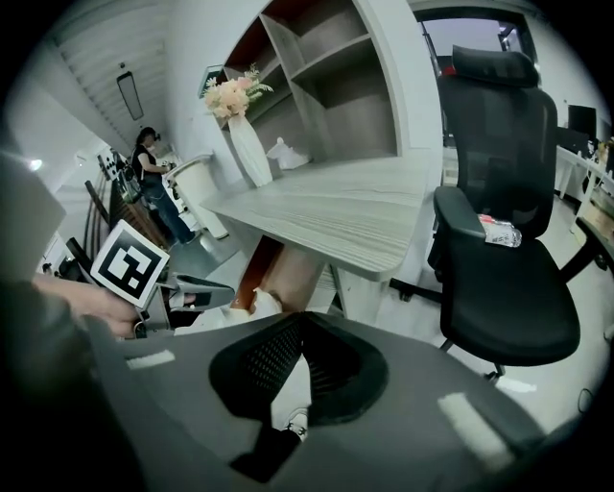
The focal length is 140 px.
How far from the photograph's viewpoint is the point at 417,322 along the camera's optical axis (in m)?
0.586

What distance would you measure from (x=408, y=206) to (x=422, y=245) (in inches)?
21.27

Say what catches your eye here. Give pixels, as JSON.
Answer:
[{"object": "bottle", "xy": [498, 233]}, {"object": "black office chair", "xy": [504, 258]}]

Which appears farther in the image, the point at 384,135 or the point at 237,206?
the point at 384,135

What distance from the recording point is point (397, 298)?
73.2 centimetres

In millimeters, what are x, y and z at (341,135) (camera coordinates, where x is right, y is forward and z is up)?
(121, 435, 362)

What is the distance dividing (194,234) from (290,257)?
2156 millimetres

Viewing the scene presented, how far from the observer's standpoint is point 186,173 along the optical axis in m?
1.019

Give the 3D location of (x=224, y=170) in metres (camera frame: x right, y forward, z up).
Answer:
(-0.887, 1.372, 0.747)

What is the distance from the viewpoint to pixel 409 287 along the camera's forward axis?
691 millimetres

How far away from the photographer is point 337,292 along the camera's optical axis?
0.887 ft

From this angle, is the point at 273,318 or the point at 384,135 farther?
the point at 384,135

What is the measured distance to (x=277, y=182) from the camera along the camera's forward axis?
0.373 m

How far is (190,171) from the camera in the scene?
1.037 meters

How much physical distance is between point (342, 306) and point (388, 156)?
0.360 meters

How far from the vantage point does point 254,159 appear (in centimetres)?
36.2

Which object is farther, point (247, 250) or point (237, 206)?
point (247, 250)

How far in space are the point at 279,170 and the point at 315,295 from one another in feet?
1.675
